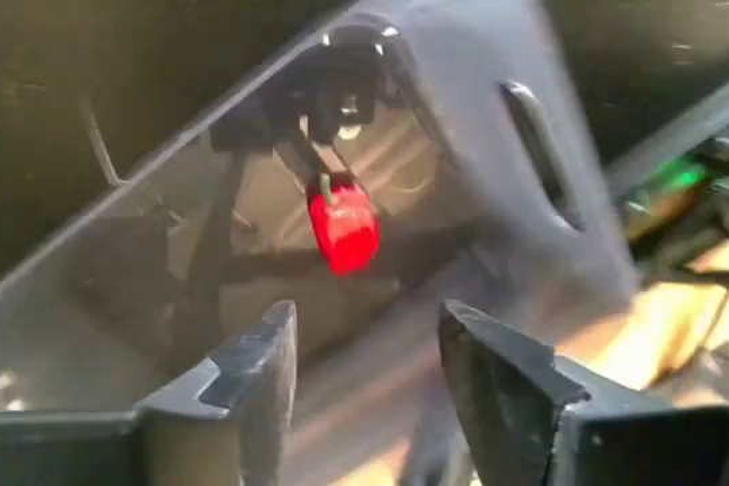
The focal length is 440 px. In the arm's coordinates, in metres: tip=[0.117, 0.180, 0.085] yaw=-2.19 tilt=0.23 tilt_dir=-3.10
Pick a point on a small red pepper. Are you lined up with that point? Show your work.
Small red pepper: pixel (340, 204)
Spot straight below the gripper: (335, 192)
Offset right in the picture ≈ 0.002 m
Offset up in the picture ≈ -0.004 m
Picture right, in the arm's axes = (cos(yaw), sin(yaw)) = (cos(-2.19), sin(-2.19)) = (-0.580, -0.814)
Picture up, in the arm's axes = (-sin(yaw), cos(yaw)) = (0.814, -0.580)
Move = offset right · picture right + offset up · picture up = 0.002 · (-0.580, -0.814) + (-0.004) · (0.814, -0.580) = (-0.004, 0.001) m
Goal = tip + move = (0.117, 0.180) + (-0.004, 0.001) = (0.113, 0.181) m
Length of the move = √((-0.004)² + 0.001²) = 0.004 m
Lined up (within 0.02 m)? 0.004 < 0.02, so yes
